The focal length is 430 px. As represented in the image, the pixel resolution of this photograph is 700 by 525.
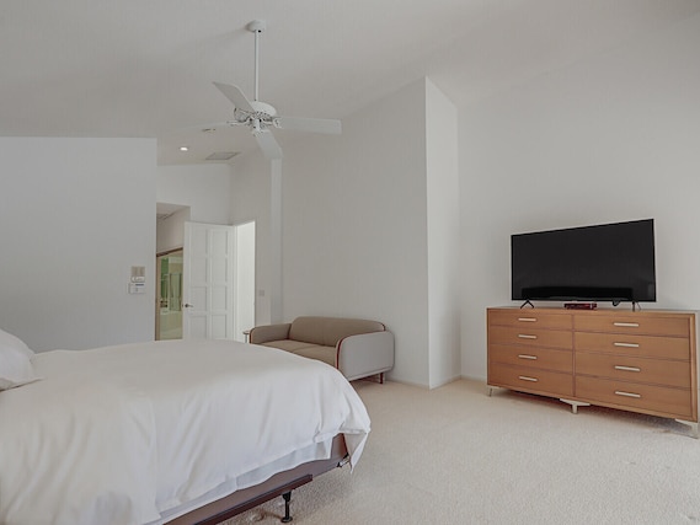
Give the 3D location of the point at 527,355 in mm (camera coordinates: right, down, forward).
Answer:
(1626, 858, 3959)

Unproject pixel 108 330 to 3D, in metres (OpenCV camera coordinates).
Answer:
(-2.76, 0.77, 4.96)

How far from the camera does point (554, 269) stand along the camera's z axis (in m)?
4.02

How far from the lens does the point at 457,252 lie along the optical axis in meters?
5.02

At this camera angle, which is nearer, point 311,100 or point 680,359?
point 680,359

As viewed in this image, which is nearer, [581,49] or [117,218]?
[581,49]

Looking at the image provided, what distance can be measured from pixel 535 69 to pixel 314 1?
247 centimetres

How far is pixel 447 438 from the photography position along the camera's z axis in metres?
3.08

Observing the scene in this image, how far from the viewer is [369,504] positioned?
216cm

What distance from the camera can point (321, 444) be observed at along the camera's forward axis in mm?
2179

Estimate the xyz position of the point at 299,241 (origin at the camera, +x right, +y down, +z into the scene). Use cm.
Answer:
(-72, -30, 620)

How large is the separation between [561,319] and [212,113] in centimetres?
404

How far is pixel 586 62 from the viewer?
13.6 ft

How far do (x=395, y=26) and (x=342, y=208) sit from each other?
2403 mm

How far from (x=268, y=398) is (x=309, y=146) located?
15.4 feet

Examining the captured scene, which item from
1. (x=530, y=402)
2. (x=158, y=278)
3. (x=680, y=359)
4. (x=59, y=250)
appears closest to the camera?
(x=680, y=359)

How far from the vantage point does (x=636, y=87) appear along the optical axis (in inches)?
151

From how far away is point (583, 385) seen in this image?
359cm

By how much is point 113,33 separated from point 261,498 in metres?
3.19

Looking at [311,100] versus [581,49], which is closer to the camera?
[581,49]

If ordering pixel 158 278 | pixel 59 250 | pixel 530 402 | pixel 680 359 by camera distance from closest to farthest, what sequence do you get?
pixel 680 359 → pixel 530 402 → pixel 59 250 → pixel 158 278

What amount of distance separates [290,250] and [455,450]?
409cm

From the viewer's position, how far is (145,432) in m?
1.59
